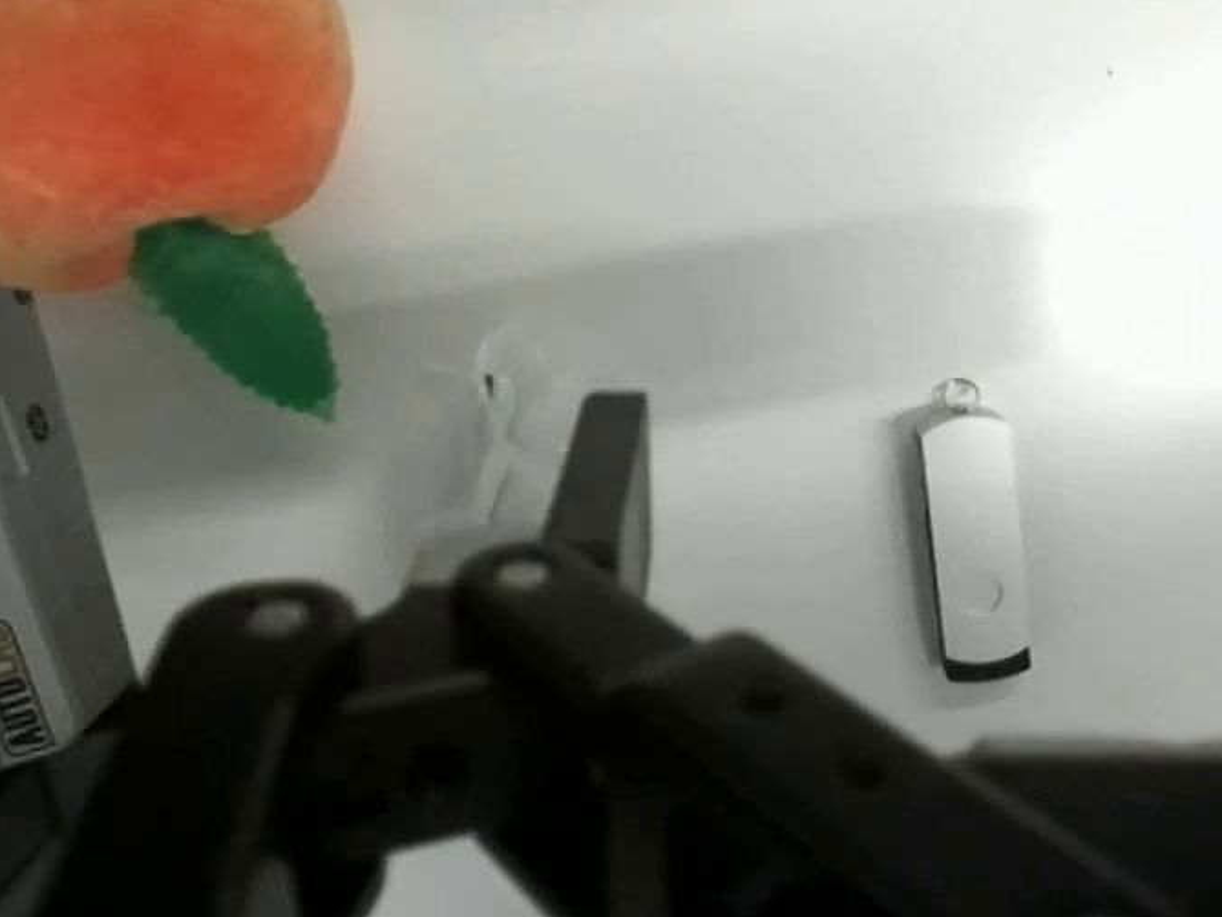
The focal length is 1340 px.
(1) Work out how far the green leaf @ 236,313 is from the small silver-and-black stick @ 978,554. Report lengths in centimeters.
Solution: 14.5 centimeters
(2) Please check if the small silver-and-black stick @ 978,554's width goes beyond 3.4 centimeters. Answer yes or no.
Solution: no
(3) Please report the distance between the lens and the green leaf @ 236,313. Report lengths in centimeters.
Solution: 22.3 centimeters
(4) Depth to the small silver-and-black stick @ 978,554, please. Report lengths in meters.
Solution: 0.266 meters
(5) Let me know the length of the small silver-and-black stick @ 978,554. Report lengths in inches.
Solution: 2.4 inches
